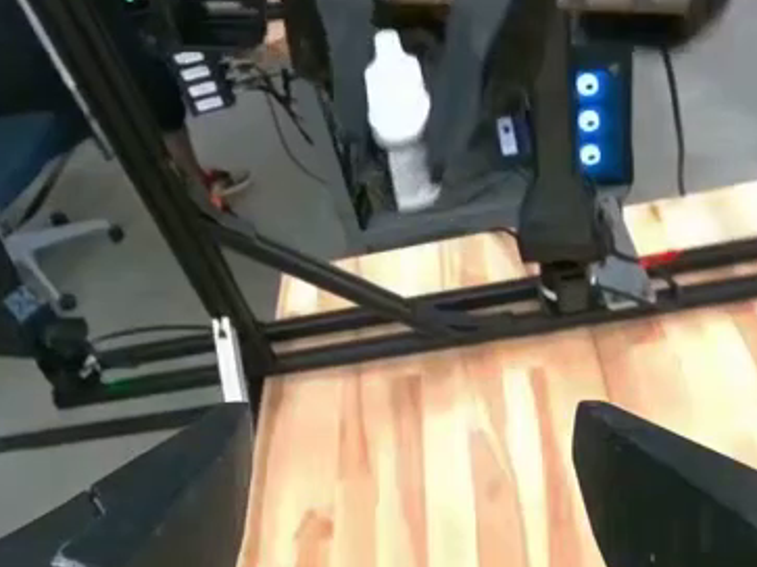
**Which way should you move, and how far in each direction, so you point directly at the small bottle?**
left by 0.2 cm and up by 5.1 cm

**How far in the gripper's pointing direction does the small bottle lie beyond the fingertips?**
9.2 cm

